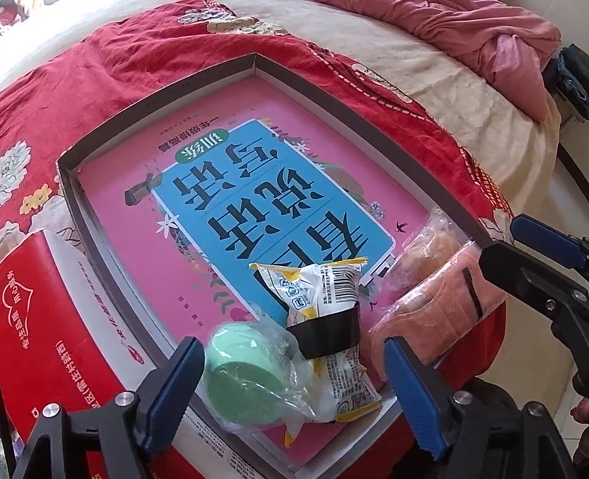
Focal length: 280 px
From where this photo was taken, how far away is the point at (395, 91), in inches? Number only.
11.3
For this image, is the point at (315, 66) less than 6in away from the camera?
No.
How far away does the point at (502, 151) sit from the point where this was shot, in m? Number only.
0.302
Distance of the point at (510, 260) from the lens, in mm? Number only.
93
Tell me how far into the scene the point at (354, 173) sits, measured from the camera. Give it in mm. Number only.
229
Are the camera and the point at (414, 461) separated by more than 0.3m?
No.
